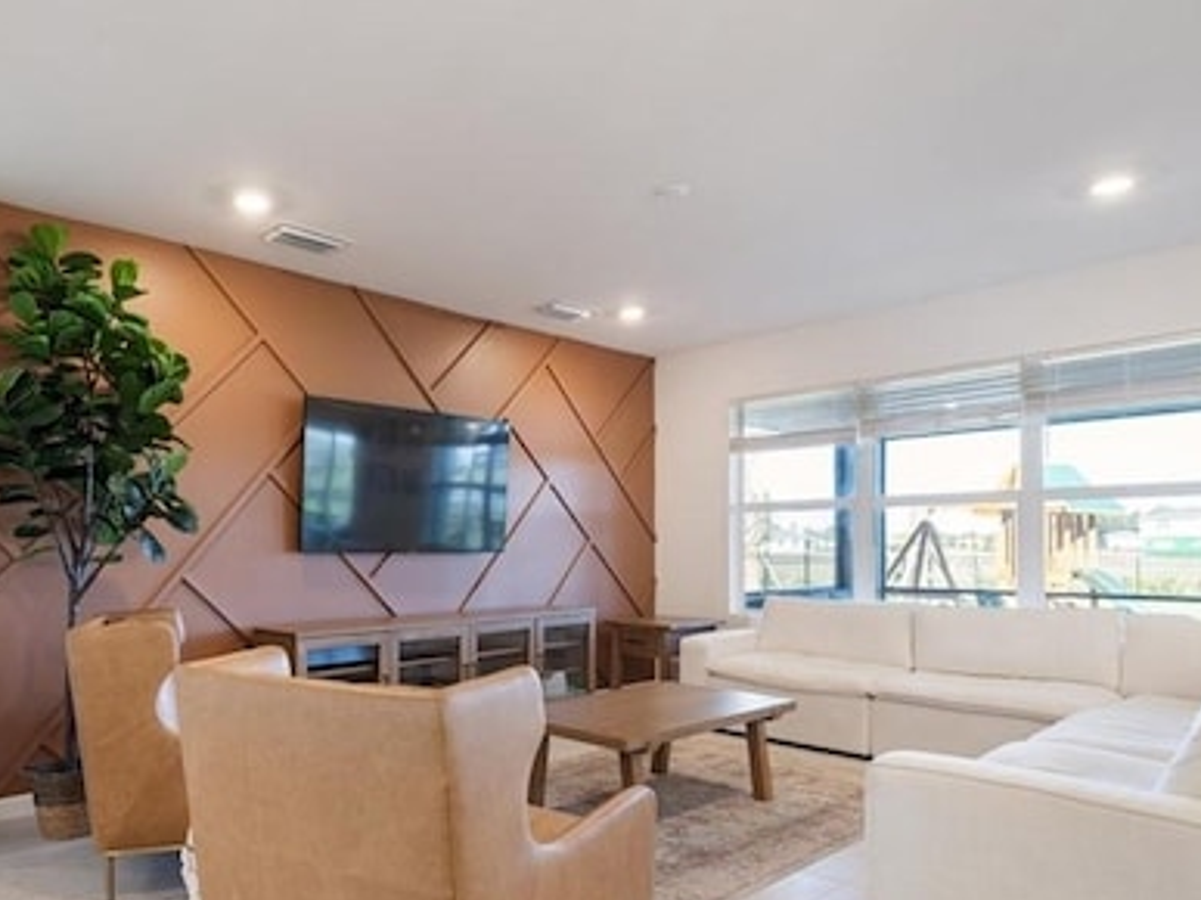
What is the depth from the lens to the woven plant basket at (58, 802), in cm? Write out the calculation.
Edges: (54, 763), (65, 841)
Real span across the view ≈ 31.0 cm
Apparent span = √((65 − 54)² + (841 − 763)²) = 79 px
Focal length ≈ 840 px
Depth = focal length × real span / apparent span = 840 × 31.0 / 79 = 329.6 cm
